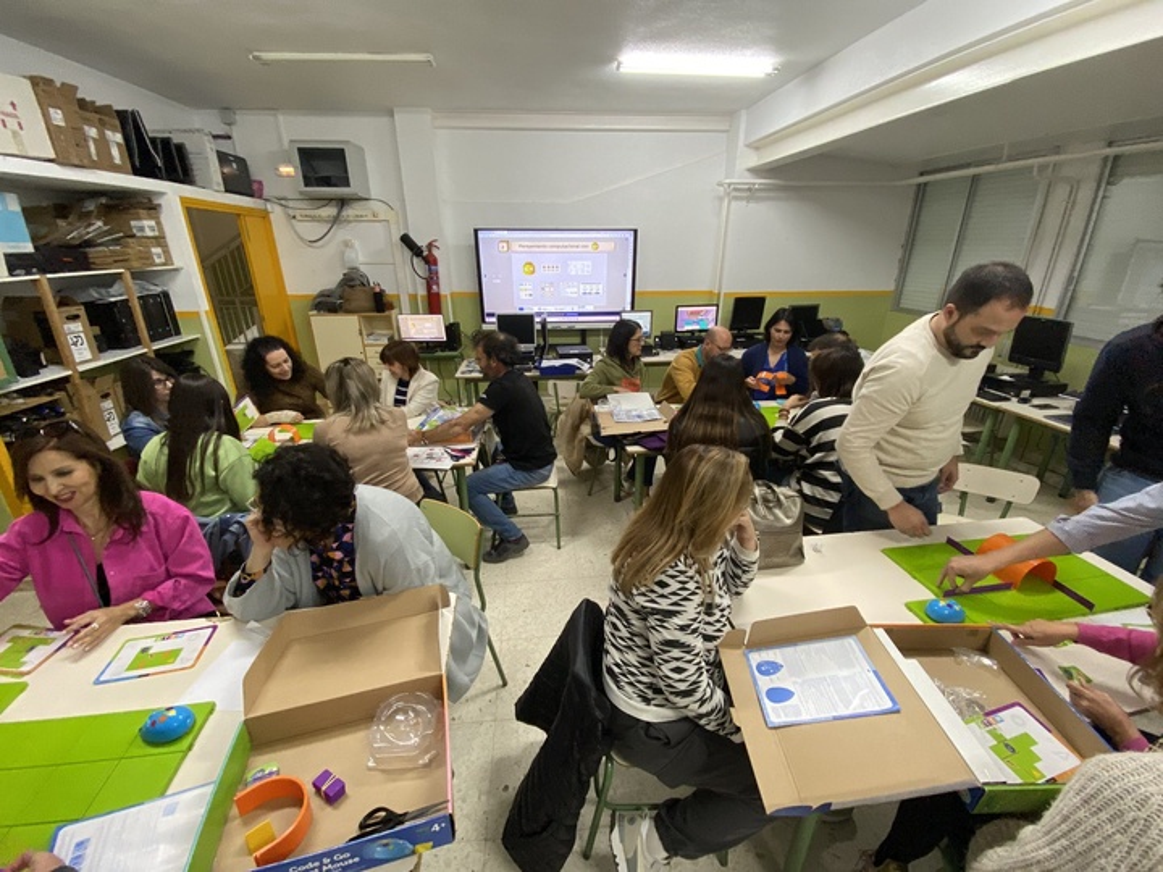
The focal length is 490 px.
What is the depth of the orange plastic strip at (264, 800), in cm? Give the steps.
Opposite edges: (263, 779), (289, 857)
Real size across the view ≈ 15.7 cm
Size in pixels = √((289 − 263)² + (857 − 779)²) = 82 px
Depth = focal length × real size ÷ size in pixels = 490 × 15.7 ÷ 82 = 93.8 cm
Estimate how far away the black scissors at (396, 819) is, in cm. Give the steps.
Opposite edges: (357, 828), (446, 803)
Real size across the view ≈ 17.0 cm
Size in pixels = √((446 − 357)² + (828 − 803)²) = 92 px
Depth = focal length × real size ÷ size in pixels = 490 × 17.0 ÷ 92 = 90.5 cm
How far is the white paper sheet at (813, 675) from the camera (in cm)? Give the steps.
Opposite edges: (745, 651), (899, 710)
Real size across the view ≈ 37.6 cm
Size in pixels = √((899 − 745)² + (710 − 651)²) = 165 px
Depth = focal length × real size ÷ size in pixels = 490 × 37.6 ÷ 165 = 111.7 cm
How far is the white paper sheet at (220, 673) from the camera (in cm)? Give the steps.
Opposite edges: (252, 623), (219, 710)
Real size across the view ≈ 22.8 cm
Size in pixels = √((252 − 219)² + (710 − 623)²) = 93 px
Depth = focal length × real size ÷ size in pixels = 490 × 22.8 ÷ 93 = 120.1 cm
